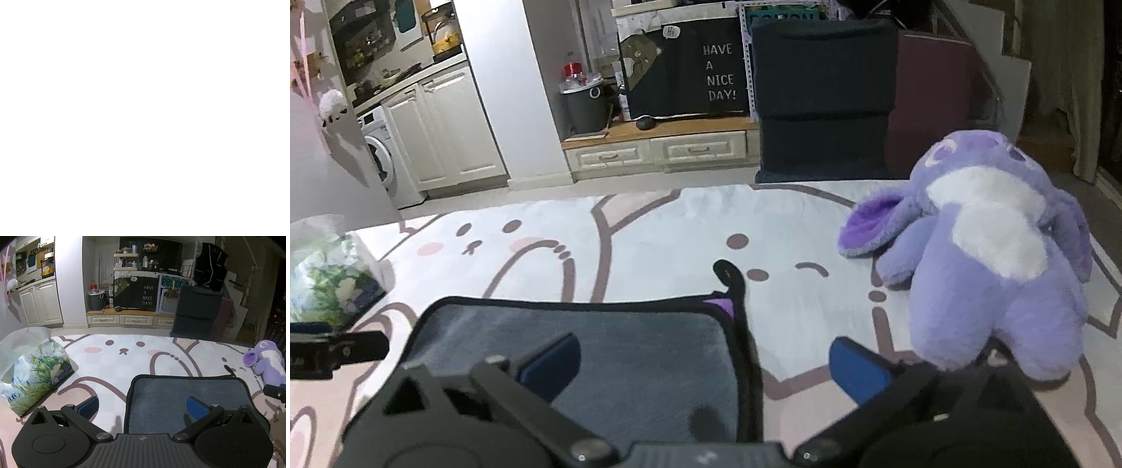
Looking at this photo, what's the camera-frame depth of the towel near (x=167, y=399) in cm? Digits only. 23.9
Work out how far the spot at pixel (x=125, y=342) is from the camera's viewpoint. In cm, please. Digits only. 37.2
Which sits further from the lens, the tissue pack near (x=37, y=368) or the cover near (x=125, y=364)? cover
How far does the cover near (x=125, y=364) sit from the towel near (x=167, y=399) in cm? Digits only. 12.8
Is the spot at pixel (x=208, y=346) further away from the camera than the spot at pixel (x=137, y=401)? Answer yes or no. Yes.
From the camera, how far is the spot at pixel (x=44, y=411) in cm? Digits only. 7.6
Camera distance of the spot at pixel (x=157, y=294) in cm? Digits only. 165.0
